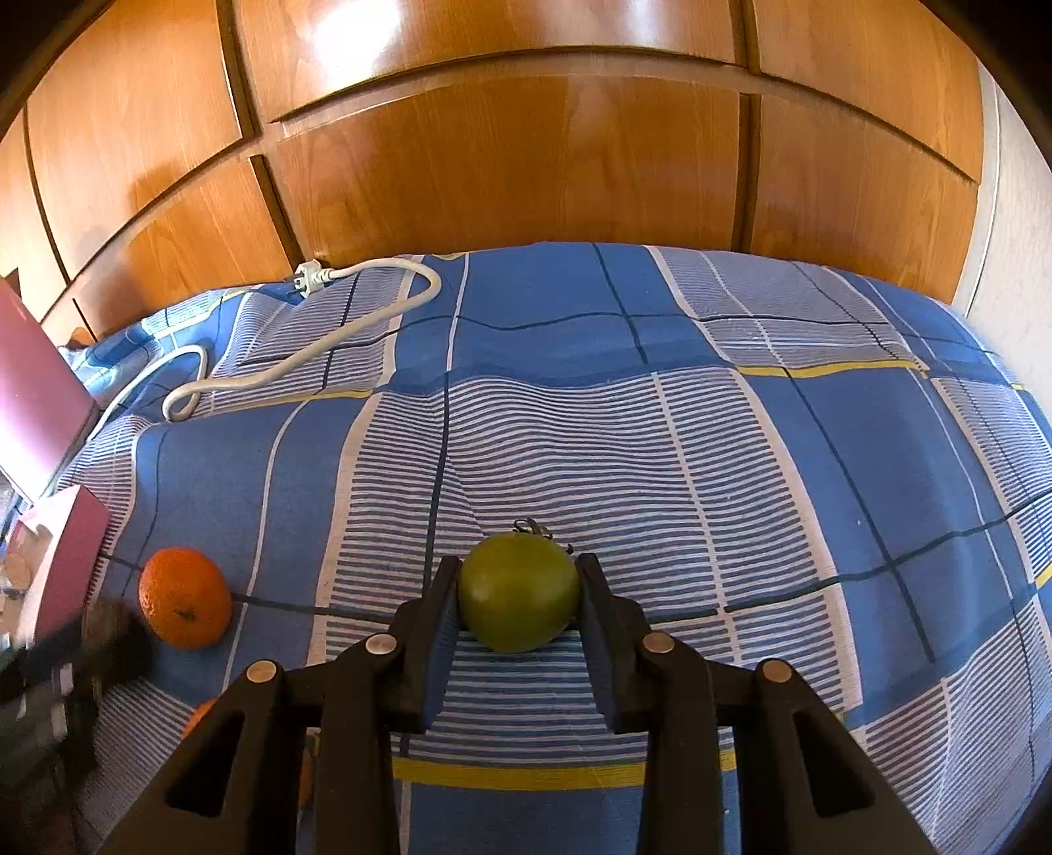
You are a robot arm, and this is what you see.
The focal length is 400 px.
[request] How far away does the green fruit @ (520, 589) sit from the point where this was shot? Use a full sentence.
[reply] The depth of the green fruit @ (520, 589) is 3.9 in.
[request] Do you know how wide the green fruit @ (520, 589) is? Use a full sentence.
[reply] From the image, the width of the green fruit @ (520, 589) is estimated at 1.3 in.
